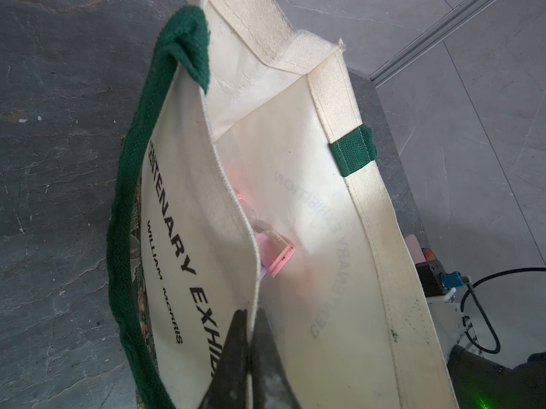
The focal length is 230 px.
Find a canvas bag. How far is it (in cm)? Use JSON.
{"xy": [247, 121], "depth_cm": 24.1}
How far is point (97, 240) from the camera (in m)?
0.251
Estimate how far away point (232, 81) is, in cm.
17.4
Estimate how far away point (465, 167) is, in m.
0.619
